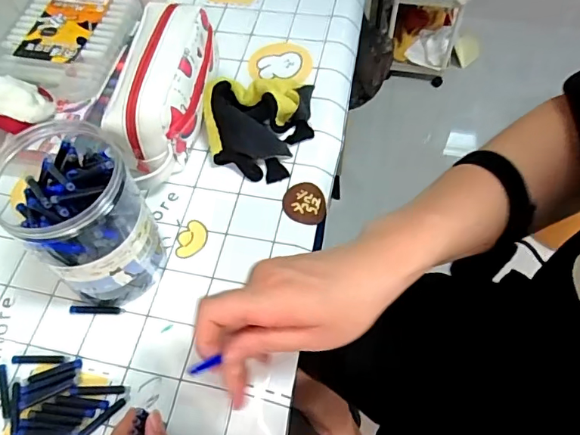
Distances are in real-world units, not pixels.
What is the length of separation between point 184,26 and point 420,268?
0.36 meters

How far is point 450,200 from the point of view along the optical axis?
36.9 centimetres

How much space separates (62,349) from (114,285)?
0.08 metres

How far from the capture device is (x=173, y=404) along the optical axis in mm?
397

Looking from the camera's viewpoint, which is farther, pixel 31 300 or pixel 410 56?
pixel 410 56

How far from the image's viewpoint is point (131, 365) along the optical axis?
415 millimetres

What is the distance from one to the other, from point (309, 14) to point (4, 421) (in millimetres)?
580

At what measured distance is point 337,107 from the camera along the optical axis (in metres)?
0.57

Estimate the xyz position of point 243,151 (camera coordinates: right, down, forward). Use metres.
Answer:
(-0.050, -0.071, 0.516)

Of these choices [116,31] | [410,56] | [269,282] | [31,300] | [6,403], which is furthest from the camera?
[410,56]

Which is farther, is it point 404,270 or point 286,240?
point 286,240

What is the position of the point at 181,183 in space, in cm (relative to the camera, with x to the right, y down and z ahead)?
(-11.8, -3.7, 51.4)

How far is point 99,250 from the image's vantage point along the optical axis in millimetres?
359

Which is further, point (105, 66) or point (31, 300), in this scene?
point (105, 66)

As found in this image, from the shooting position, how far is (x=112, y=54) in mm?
570

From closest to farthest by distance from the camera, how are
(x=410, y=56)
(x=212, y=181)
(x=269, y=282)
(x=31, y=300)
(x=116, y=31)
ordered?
(x=269, y=282) < (x=31, y=300) < (x=212, y=181) < (x=116, y=31) < (x=410, y=56)

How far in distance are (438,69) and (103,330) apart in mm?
1450

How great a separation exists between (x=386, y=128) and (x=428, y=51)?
279mm

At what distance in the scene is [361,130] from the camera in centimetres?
167.8

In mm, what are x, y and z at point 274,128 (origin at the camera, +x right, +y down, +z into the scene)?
(-17, -97, 527)

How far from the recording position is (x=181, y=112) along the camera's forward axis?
1.574 ft

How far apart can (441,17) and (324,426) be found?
52.04 inches

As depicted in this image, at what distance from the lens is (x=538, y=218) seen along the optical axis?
1.350 ft
